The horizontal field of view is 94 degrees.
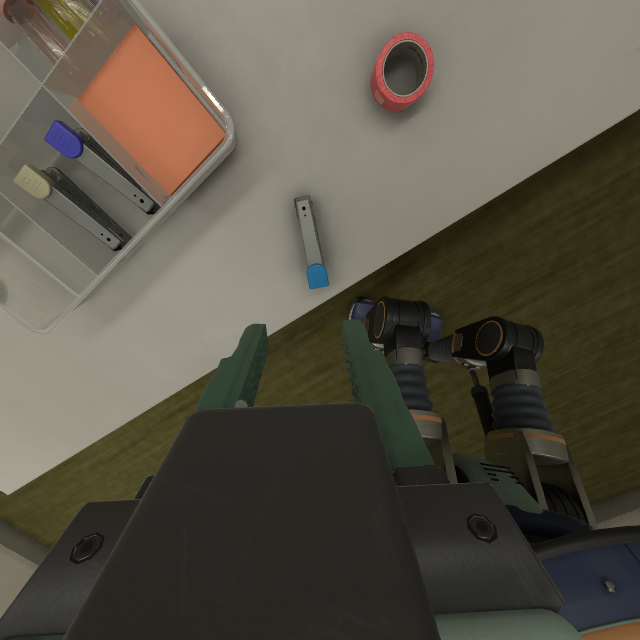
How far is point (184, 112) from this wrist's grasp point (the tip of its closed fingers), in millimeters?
198

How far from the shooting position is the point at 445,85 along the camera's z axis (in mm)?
246

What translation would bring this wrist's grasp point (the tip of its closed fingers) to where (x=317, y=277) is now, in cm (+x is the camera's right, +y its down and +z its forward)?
(0.6, -4.8, 10.5)

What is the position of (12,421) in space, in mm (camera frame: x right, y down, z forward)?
(-383, 126, 369)

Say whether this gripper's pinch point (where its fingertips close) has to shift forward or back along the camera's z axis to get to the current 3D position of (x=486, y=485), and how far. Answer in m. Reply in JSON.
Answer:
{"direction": "back", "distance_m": 0.110}

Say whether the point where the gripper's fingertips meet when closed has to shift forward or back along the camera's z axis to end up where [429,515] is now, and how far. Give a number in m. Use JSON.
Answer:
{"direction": "back", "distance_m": 0.115}

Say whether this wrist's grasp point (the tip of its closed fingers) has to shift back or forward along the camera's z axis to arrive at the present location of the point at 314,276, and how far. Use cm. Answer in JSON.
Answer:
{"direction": "forward", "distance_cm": 10.5}

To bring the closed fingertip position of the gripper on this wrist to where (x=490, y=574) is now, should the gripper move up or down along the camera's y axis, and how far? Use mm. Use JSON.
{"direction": "down", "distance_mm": 30}

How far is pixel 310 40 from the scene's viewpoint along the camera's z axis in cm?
23.2

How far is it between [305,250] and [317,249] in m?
0.011

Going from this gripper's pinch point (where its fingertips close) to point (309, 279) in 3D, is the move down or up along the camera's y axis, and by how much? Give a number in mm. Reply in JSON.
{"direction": "up", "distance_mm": 46}

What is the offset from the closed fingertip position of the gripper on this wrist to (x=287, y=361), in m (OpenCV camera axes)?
(-0.124, 0.161, 1.042)

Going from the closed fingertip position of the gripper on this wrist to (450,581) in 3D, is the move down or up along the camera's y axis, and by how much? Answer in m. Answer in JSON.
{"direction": "down", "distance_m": 0.030}

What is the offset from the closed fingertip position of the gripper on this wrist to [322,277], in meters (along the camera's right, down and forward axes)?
(0.011, -0.048, 0.105)

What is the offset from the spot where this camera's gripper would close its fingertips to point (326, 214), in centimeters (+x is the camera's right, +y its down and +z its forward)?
(1.5, -10.9, 11.5)

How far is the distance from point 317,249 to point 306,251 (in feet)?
0.033

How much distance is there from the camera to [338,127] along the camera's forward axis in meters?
0.255

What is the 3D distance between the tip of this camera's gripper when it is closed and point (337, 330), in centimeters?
99.6

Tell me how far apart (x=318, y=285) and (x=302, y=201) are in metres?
0.075

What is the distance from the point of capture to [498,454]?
23.80 inches
